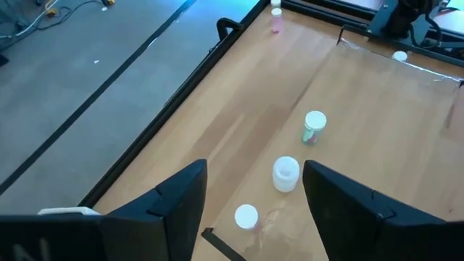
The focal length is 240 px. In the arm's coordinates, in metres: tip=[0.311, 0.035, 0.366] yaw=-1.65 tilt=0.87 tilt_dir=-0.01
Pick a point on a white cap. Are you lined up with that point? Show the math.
White cap: pixel (245, 212)
Spot straight below the gripper: (257, 233)
Offset right in the image ≈ -0.013 m
Offset up in the image ≈ 0.015 m
Image right, in the arm's axes = (cos(yaw), sin(yaw)) = (cos(-1.65), sin(-1.65)) = (-0.079, -0.997)
Image up, in the arm's axes = (-sin(yaw), cos(yaw)) = (0.997, -0.079)
Move = offset right × image right + offset up × image up = -0.013 × (-0.079, -0.997) + 0.015 × (0.997, -0.079) = (0.016, 0.012) m
Target = tip + move = (0.311, 0.035) + (0.016, 0.012) = (0.327, 0.047) m
Length of the move = √(0.016² + 0.012²) = 0.02000 m
Lined up (within 0.02 m)? 0.02000 ≥ 0.02, so no
